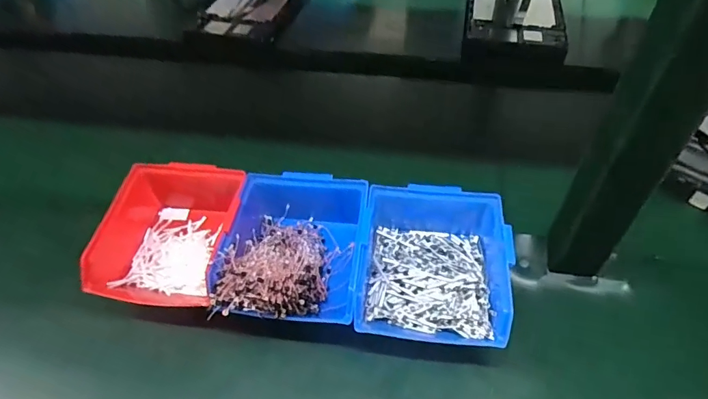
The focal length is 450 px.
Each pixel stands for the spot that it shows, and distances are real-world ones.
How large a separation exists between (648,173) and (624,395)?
0.579 ft

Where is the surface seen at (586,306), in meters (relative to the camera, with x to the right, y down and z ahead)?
(0.211, 0.098, 0.412)

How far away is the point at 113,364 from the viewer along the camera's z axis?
426mm

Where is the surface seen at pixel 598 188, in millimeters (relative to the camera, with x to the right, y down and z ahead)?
(183, -8, 341)

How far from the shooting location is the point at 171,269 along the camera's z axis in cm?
43.3

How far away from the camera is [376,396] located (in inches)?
14.46

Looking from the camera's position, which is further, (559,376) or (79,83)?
(79,83)

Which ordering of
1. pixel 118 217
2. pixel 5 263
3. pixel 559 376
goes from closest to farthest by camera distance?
pixel 559 376, pixel 118 217, pixel 5 263

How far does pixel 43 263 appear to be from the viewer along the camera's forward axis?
73.1 cm

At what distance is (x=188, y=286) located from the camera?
1.364ft

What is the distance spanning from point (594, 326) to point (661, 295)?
80 mm

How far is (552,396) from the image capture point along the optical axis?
362mm

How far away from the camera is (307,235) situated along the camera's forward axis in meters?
0.454

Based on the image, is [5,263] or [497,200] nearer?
[497,200]

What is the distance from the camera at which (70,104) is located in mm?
723

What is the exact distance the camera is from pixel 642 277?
0.429 m

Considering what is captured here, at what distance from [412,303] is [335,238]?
0.105m

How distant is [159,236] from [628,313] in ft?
1.493

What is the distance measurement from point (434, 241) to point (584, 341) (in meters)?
0.156

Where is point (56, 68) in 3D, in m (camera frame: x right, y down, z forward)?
(-0.446, -0.197, 0.675)

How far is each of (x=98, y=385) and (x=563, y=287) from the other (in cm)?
44.5

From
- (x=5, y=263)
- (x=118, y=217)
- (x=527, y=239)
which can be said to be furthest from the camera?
(x=5, y=263)
